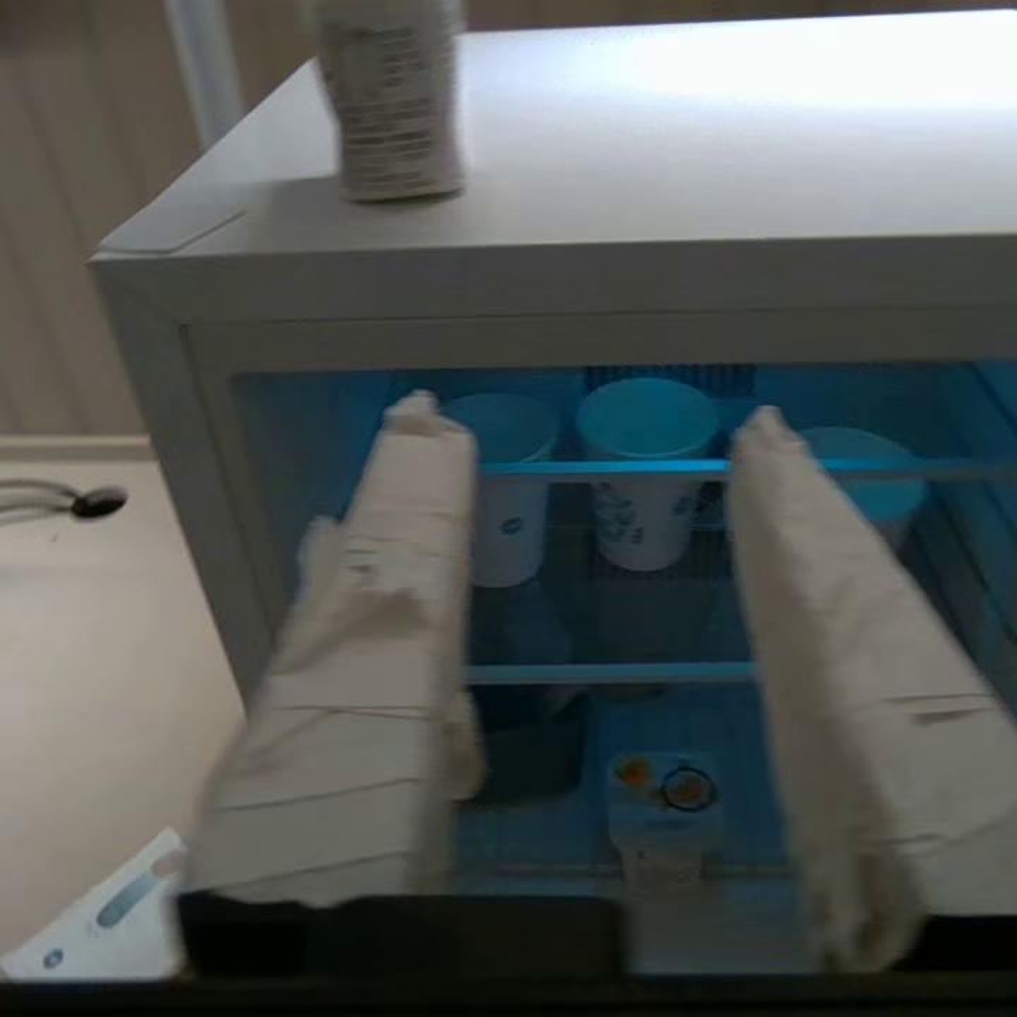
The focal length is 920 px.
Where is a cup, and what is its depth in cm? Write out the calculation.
Position in the image: (664, 821)
Endpoints: (661, 752), (669, 889)
Size in pixels = sqrt((669 - 661)^2 + (889 - 752)^2) = 137 px
Physical size ≈ 7.9 cm
Distance from the camera = focal length * physical size / size in pixels = 920 * 7.9 / 137 = 53.1 cm
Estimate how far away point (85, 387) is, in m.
0.997
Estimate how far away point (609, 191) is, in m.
0.273
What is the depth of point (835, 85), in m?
0.345
